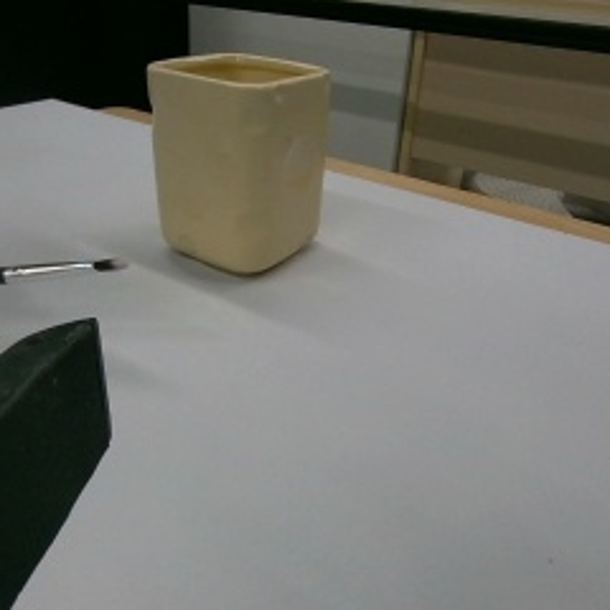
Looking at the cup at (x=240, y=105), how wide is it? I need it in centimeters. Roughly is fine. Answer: 10
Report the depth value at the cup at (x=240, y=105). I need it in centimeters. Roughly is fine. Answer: 27
